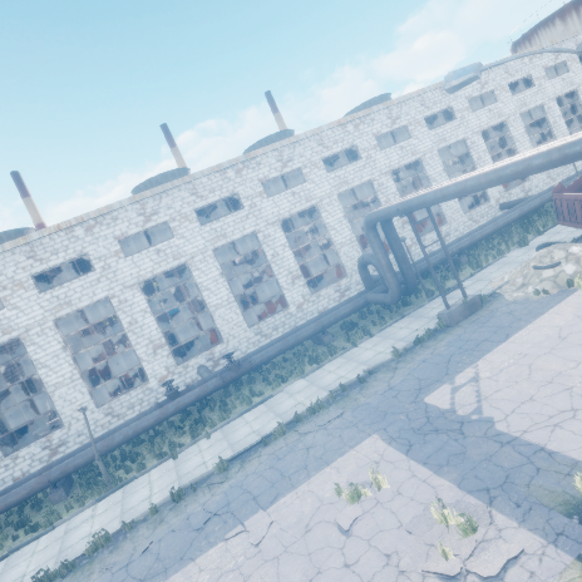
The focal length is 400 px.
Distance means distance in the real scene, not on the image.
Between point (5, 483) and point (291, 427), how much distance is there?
15502 mm

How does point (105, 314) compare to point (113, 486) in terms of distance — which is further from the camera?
point (105, 314)

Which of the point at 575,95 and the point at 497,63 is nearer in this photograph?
the point at 497,63

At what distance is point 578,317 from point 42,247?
23.0m

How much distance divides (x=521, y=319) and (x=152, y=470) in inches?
574

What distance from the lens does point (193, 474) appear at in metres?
13.9

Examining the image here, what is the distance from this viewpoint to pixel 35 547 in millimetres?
13826

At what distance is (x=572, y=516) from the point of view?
23.4 feet

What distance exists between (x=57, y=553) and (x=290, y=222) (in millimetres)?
34971

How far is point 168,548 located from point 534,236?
75.1ft

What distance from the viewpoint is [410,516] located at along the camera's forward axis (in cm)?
850

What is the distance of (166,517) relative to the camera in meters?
12.2

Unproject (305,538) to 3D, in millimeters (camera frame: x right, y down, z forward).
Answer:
(280, 5305, 9118)

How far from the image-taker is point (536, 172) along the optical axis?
34.9 ft

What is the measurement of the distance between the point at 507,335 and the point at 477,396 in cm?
358

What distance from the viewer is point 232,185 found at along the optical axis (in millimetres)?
23515

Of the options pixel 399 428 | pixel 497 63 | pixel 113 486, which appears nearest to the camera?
pixel 497 63

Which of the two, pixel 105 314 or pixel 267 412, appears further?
pixel 105 314

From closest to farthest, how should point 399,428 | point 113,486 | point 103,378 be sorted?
point 399,428 → point 113,486 → point 103,378

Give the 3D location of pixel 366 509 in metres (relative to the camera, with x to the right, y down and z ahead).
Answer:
(1.61, 4.69, 9.15)

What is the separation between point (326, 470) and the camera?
1104cm

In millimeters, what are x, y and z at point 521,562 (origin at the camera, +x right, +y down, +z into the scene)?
(3569, 4201, 6765)

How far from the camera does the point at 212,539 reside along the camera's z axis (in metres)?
10.4
